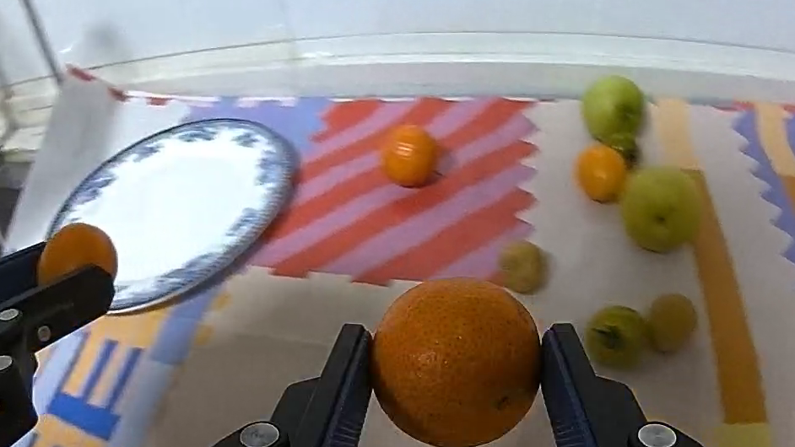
### If you stood opposite the camera facing the lens, which side is the blue-patterned white plate @ column 184, row 201 on, right or left?
right

### If the picture stays fixed, which way must the frame move to put the blue-patterned white plate @ column 184, row 201 in the centre, left or right?
left

### Towing the bigger orange @ column 456, row 362 and the small orange @ column 408, row 148 away from the lens together, is the small orange @ column 408, row 148 the trailing one?
no

### Which of the bigger orange @ column 456, row 362 or the small orange @ column 408, row 148 would a ball rolled straight from the camera at constant speed take longer to hit, if aimed at each in turn?
the small orange

